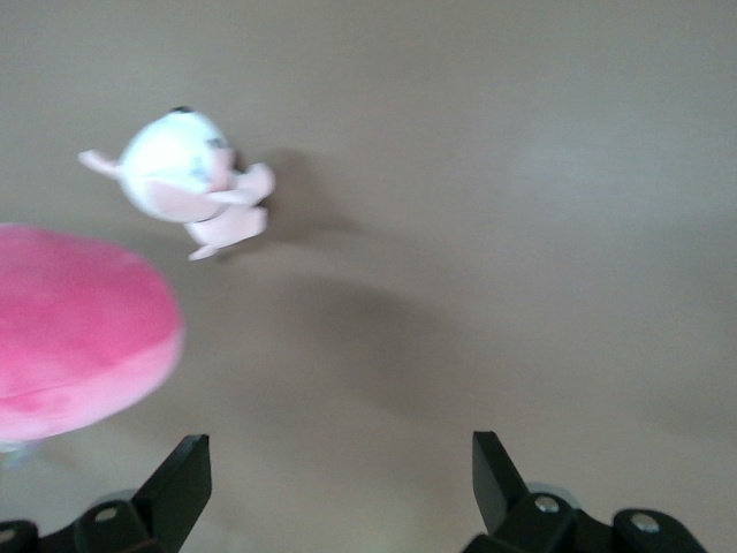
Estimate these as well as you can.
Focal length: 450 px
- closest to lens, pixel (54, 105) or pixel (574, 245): pixel (574, 245)
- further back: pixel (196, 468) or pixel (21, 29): pixel (21, 29)
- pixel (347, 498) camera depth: 63.3 centimetres
